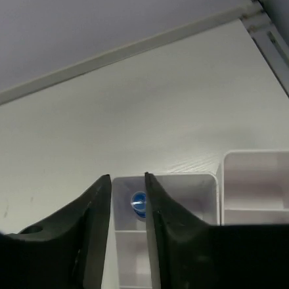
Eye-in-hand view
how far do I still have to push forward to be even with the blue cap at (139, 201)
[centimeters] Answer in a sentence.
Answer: Ignoring sideways offset, the blue cap at (139, 201) is ahead of the fingertips along the approach axis by 2.6 centimeters.
